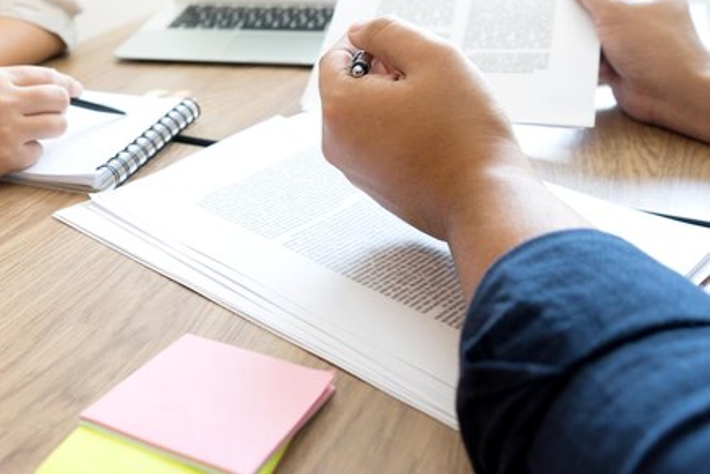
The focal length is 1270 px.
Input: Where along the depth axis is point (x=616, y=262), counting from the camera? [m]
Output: 0.696 m
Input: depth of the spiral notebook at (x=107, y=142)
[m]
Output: 1.013 m
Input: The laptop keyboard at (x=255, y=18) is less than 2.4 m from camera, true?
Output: yes
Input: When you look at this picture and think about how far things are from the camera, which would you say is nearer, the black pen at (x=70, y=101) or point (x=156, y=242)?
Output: point (x=156, y=242)
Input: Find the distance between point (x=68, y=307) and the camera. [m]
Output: 0.821 m
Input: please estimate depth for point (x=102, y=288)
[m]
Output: 0.840 m
